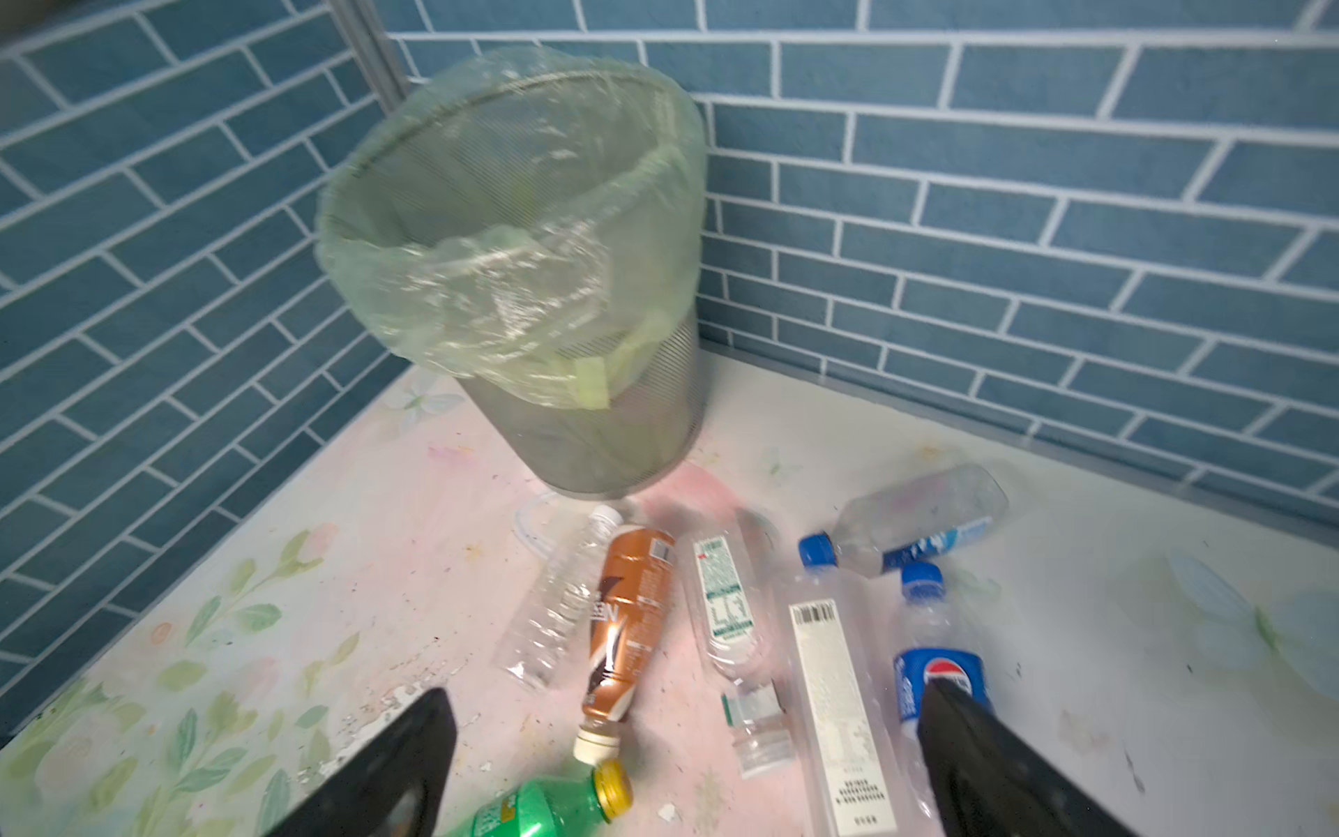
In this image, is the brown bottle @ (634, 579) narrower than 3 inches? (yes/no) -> Yes.
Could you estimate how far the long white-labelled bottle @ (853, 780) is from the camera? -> 28.4 centimetres.
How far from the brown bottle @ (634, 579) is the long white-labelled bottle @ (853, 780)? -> 18.9 centimetres.
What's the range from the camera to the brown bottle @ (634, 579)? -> 37.6 centimetres.
